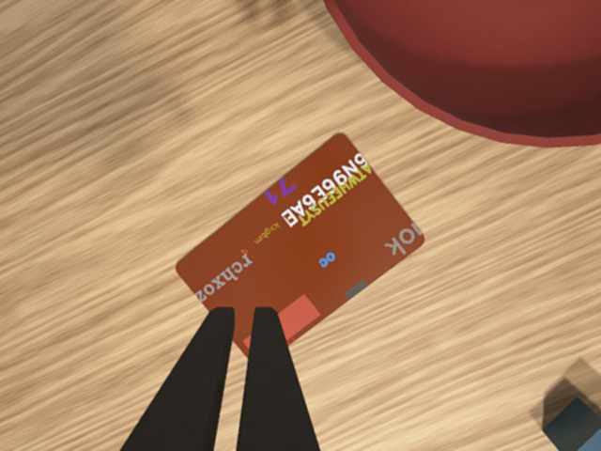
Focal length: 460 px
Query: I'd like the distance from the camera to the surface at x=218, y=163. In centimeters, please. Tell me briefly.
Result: Around 18.0cm.
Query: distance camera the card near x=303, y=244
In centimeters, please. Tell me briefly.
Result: Maybe 18.1cm.
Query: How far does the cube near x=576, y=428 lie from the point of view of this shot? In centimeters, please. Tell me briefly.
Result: Estimated at 17.2cm.
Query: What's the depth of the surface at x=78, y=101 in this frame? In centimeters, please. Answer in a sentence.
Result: I'd say 18.0cm.
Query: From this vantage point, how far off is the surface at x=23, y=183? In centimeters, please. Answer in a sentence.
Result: I'd say 18.5cm.
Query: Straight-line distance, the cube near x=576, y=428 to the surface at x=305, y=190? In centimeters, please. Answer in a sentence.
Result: It comes to 13.5cm.
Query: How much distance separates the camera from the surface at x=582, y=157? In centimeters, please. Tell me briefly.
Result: Depth: 17.2cm.
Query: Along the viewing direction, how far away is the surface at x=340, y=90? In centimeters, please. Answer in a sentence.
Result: The depth is 17.4cm.
